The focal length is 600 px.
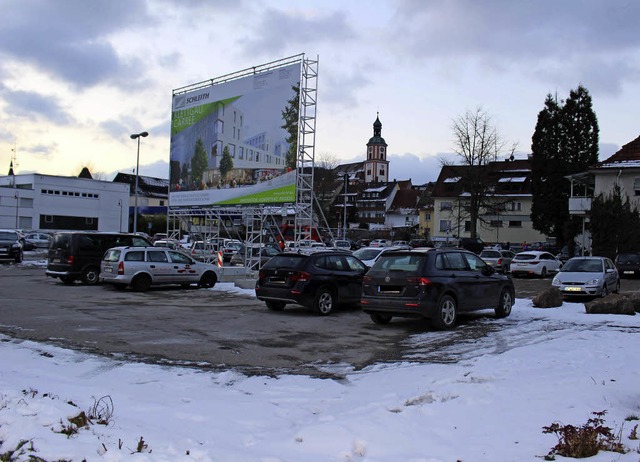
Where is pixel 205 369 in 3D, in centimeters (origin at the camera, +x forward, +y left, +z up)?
(817, 157, -190)

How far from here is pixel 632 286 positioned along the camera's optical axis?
2670cm

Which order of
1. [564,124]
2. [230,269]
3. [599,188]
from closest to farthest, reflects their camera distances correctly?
[230,269] < [599,188] < [564,124]

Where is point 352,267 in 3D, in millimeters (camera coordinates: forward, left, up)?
(15406, -841, -944)

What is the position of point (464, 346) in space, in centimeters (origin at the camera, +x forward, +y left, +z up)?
(1008, -245, -195)

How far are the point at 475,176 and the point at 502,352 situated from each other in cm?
4778

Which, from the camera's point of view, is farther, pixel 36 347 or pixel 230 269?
pixel 230 269

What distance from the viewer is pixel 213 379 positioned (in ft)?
24.4

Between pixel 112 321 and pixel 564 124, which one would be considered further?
pixel 564 124

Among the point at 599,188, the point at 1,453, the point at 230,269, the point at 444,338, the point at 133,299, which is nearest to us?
the point at 1,453

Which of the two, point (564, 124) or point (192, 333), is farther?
point (564, 124)

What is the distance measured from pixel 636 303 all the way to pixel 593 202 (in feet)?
77.9

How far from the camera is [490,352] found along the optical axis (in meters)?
9.30

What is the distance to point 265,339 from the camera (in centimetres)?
1092

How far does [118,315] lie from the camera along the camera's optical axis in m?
13.8

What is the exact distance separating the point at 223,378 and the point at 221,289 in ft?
47.3

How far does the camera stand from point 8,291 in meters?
19.1

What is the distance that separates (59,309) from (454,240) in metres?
57.6

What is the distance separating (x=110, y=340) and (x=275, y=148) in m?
15.1

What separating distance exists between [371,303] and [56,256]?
14.9 meters

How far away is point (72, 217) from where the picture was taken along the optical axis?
78.7m

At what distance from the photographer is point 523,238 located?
77.7 m

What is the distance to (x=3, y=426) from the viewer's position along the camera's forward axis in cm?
453
